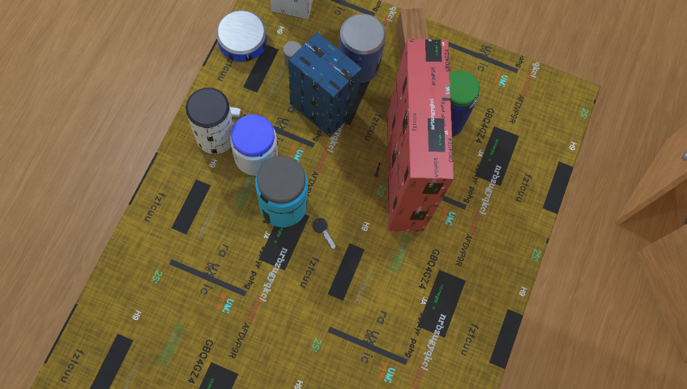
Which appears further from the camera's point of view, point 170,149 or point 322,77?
point 170,149

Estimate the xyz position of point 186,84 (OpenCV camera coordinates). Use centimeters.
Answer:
(-46.2, -32.4, 223.8)

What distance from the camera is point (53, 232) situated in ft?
6.834

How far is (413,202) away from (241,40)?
1.425ft

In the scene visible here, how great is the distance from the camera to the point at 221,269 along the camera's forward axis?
1.198m

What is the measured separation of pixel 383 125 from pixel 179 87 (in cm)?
111.3

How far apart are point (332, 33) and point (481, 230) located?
1.415ft

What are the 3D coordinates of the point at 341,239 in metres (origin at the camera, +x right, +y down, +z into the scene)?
(-0.003, 0.072, 1.222)

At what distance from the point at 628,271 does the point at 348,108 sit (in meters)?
1.244

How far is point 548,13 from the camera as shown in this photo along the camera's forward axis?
2.374m

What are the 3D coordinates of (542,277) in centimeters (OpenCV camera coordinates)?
(55.4, 23.1, 211.4)

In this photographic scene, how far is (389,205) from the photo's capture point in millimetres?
1226

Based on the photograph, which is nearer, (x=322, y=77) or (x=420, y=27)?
(x=322, y=77)

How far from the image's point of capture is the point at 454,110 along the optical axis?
1177mm

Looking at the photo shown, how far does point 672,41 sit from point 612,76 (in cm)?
23.9

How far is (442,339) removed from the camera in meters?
1.182

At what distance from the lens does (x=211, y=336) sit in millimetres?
1165

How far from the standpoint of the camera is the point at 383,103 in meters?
1.299

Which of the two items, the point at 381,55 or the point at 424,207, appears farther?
the point at 381,55

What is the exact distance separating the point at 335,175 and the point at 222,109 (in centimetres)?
22.3

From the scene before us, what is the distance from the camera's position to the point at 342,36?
1.212 metres
